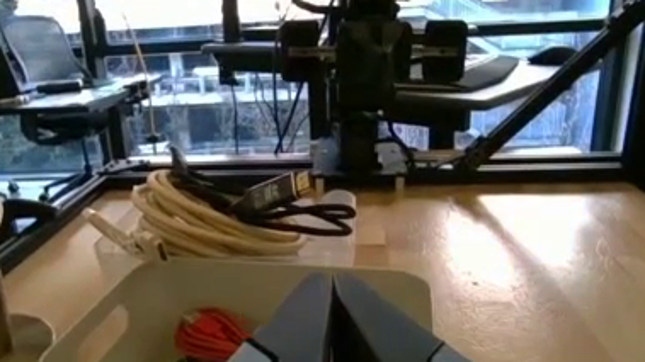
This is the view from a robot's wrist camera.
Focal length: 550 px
- Measure how much further back the spot at pixel [2, 107] is relative to the spot at pixel [319, 118]. (Unit: cm)
- approx. 69 cm
- The spot at pixel [439, 28] is it farther from camera than the spot at pixel [26, 5]? True or false?
- false
- Need depth of the spot at pixel [108, 26] from the camera. (Unit: cm)
- approx. 335 cm
- How far is the spot at pixel [138, 356] from me, looking through this camera, in cm?
- approx. 35 cm
